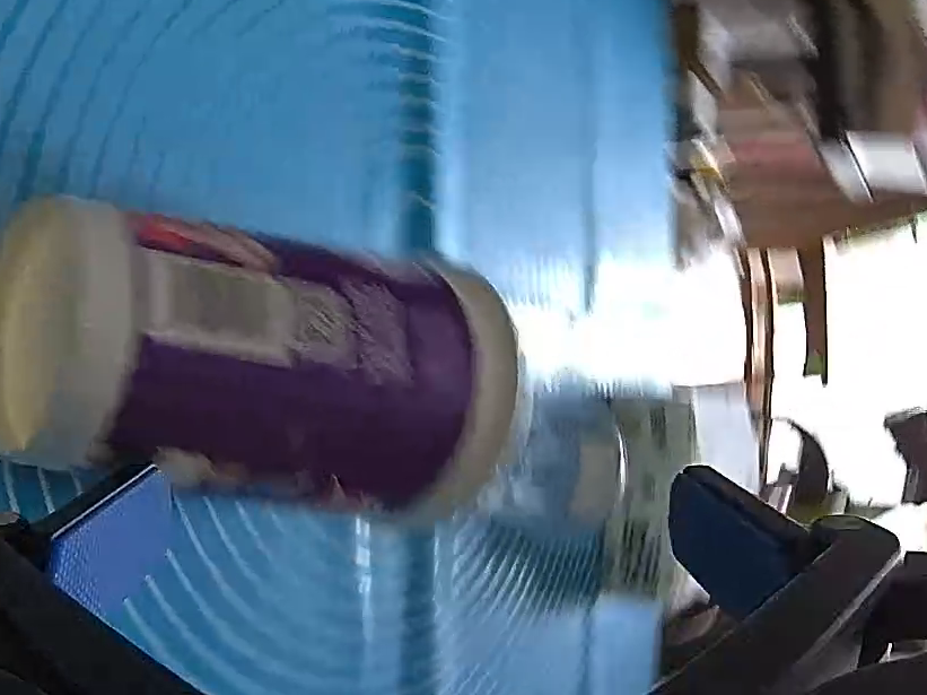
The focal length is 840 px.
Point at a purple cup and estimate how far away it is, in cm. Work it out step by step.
Pixel: (254, 358)
Edges: (230, 491), (267, 237)
Apparent size = sqrt((267 - 230)**2 + (491 - 237)**2) = 257 px
Actual size ~ 5.3 cm
Distance = focal length * actual size / apparent size = 840 * 5.3 / 257 = 17.3 cm
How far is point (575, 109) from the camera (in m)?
0.441
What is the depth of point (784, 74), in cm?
116.4
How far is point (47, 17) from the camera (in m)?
0.177
